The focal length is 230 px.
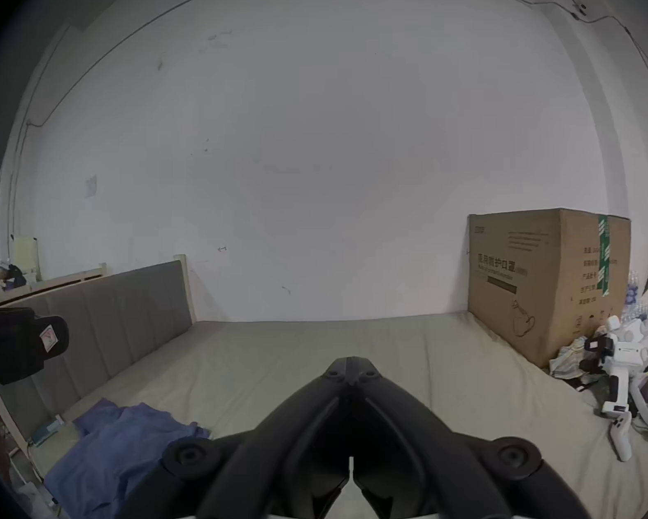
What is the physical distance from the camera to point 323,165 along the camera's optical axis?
3.404 feet

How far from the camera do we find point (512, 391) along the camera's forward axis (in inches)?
16.08

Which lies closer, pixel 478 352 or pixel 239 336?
pixel 478 352

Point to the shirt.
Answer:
(114, 448)

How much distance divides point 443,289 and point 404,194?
0.504m

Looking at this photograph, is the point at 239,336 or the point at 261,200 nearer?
the point at 239,336

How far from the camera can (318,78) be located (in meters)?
0.977

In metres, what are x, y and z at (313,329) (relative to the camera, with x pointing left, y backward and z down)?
(0.049, -1.010, 0.312)

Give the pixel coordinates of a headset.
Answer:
(642, 380)

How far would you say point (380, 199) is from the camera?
3.373ft

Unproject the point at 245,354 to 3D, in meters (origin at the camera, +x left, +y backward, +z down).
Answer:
(0.302, -0.813, 0.354)

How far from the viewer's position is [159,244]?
1.192 metres

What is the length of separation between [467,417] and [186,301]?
51.92 inches

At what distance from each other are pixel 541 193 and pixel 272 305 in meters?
1.616

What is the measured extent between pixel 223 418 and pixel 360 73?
4.887 ft

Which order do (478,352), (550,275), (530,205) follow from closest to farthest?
1. (550,275)
2. (478,352)
3. (530,205)

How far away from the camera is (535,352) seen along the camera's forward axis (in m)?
0.489

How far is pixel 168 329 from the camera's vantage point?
94.9 cm

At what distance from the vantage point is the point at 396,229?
1.037 metres
